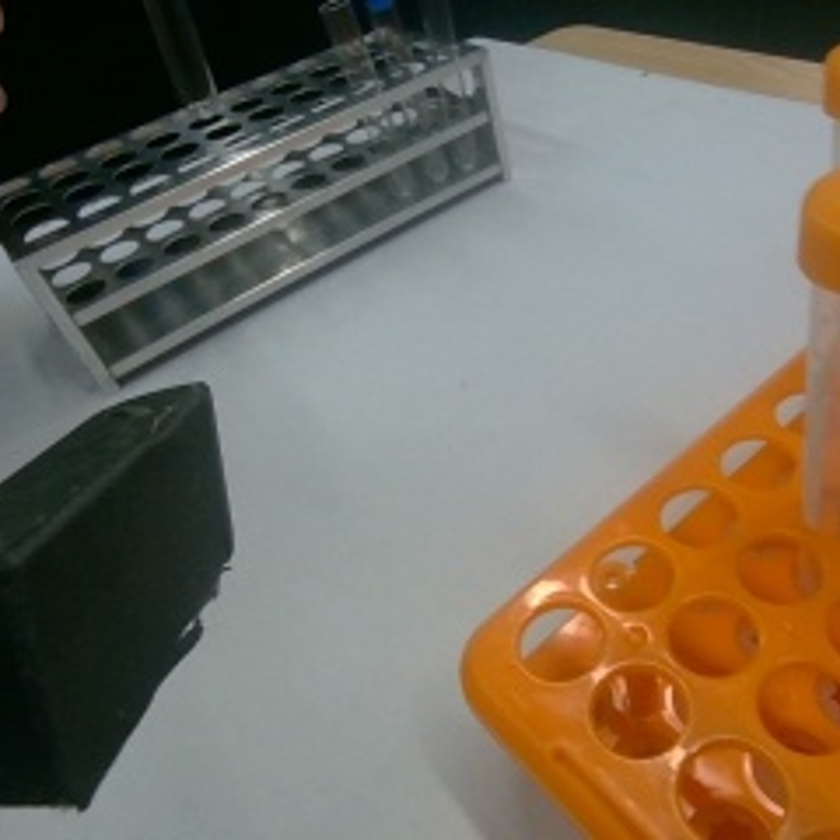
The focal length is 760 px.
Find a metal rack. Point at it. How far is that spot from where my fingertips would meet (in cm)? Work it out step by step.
Where the fingertips would meet: pixel (580, 464), depth ≈ 11.2 cm
Metal rack: pixel (194, 215), depth ≈ 36.3 cm
Ahead = object depth − fingertip depth = 36.3 − 11.2 = 25.1 cm
Right of the fingertips ≈ -16.5 cm
Down from the fingertips ≈ -10.4 cm
Straight-line distance = √(ahead² + right² + down²) = √(25.1² + (-16.5)² + (-10.4)²) = 31.8 cm
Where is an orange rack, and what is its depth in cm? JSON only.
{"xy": [740, 677], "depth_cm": 15.0}
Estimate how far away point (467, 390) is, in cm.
30.7
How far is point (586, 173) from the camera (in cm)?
42.6
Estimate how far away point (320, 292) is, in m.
0.382
